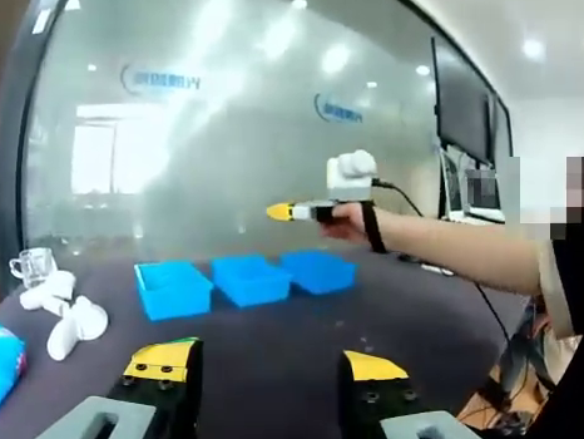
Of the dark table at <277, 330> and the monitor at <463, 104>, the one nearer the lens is the dark table.
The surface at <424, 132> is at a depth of 1291 millimeters.
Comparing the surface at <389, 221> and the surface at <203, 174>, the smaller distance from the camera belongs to the surface at <389, 221>.
